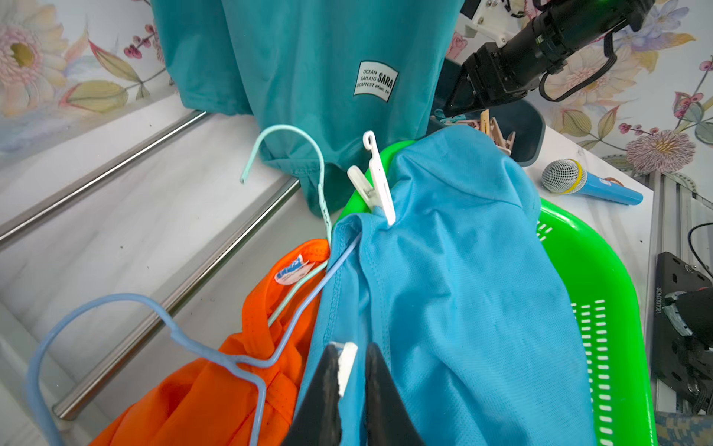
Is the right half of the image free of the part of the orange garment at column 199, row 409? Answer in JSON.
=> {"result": "yes"}
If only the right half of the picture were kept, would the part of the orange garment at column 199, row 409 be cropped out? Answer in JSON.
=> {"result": "yes"}
